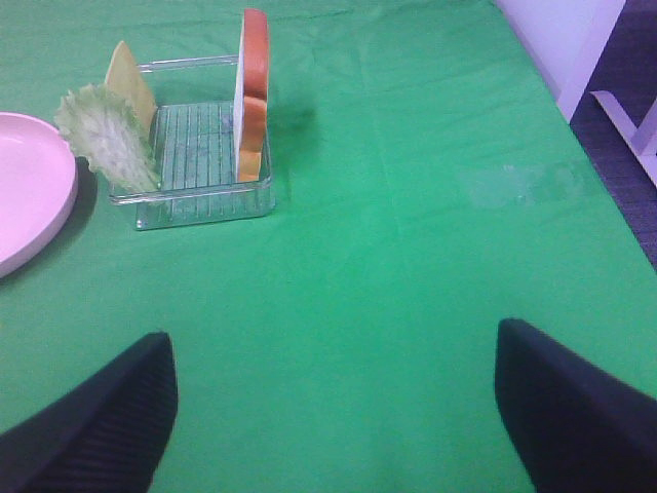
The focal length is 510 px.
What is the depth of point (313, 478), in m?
0.324
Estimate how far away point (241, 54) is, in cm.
42.0
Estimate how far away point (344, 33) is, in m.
0.651
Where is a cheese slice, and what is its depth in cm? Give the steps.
Pixel: (124, 79)
Edges: (112, 56), (149, 127)
Size in the image = √((149 − 112)² + (127 − 56)²) = 80 px
True size ≈ 8.0 cm
Distance from the camera = focal length × true size / size in the image = 510 × 8.0 / 80 = 51.0 cm
